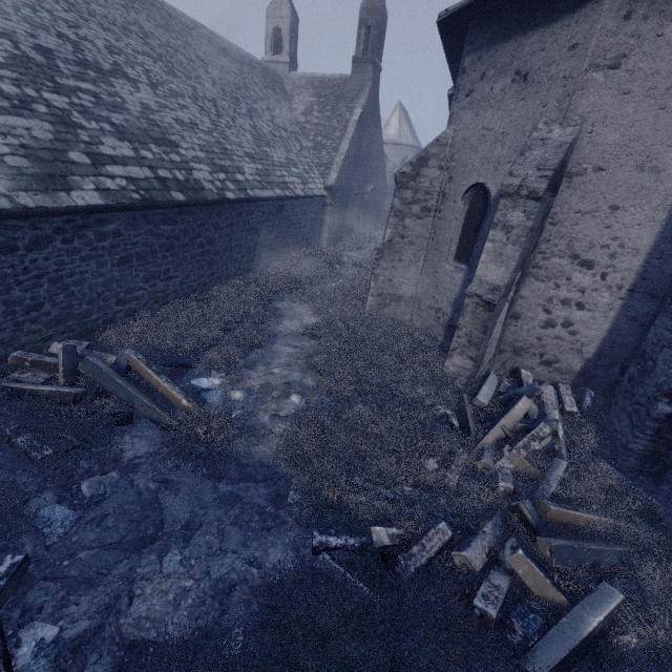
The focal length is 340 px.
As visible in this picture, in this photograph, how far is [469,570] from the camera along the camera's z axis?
344cm

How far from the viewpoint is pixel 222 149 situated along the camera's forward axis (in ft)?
35.4

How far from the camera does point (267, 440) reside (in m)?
5.25

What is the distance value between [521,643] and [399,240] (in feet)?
26.7

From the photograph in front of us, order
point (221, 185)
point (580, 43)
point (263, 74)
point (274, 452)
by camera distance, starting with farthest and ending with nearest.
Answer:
1. point (263, 74)
2. point (221, 185)
3. point (580, 43)
4. point (274, 452)

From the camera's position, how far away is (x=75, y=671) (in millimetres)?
2707

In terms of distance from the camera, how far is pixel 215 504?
166 inches

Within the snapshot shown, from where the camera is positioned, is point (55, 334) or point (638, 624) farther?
point (55, 334)

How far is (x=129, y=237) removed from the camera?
7.20 m

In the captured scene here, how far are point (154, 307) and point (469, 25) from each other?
32.0 ft

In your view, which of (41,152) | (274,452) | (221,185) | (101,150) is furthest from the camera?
(221,185)

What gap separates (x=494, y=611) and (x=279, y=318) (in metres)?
7.79

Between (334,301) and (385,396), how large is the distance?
14.1 feet

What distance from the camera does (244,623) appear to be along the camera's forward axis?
10.4 feet

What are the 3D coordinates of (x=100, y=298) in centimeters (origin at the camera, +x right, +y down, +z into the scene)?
(-485, -77, 691)

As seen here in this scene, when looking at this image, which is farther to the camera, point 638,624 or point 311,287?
point 311,287

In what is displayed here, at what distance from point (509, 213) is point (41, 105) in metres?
8.94

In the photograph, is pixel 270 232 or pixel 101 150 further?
pixel 270 232

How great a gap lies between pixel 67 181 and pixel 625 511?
10.2 m

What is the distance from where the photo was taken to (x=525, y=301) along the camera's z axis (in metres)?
6.93

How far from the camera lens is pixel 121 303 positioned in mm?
7410

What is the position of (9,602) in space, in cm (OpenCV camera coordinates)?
(-302, 247, 311)

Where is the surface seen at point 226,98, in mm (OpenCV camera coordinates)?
(-4266, -9246, 13062)
